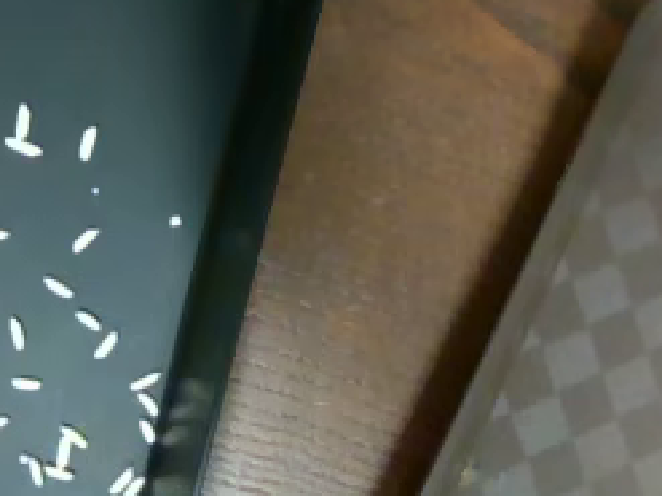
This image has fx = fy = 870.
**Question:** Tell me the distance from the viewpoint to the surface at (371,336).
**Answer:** 20.3 cm

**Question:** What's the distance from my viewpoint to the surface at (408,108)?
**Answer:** 19.8 cm

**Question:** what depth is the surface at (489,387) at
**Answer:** 20.5 cm

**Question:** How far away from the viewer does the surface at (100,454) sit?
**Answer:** 19.4 cm

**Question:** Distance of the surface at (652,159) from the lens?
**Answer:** 20.3 cm

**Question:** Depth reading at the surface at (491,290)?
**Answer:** 20.5 cm

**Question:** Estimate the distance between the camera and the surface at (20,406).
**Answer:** 19.1 cm

